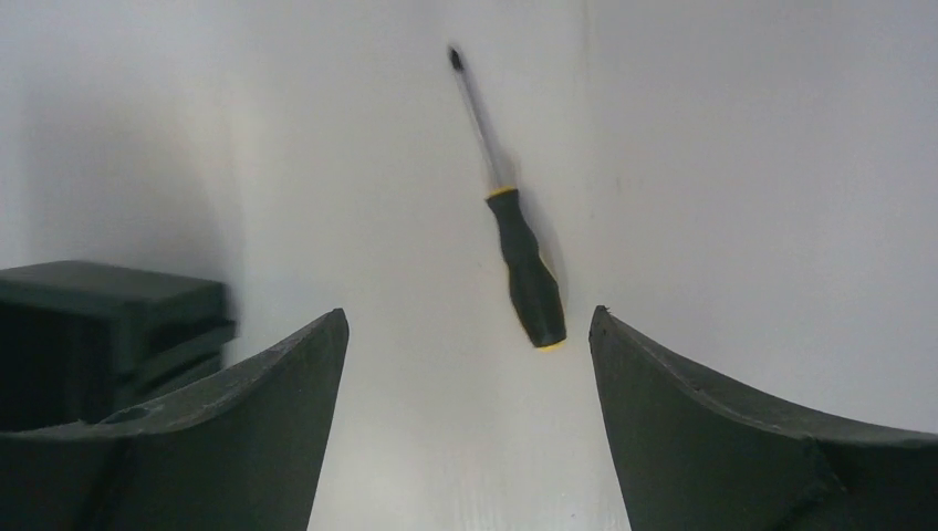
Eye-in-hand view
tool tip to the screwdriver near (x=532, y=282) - 89 mm.
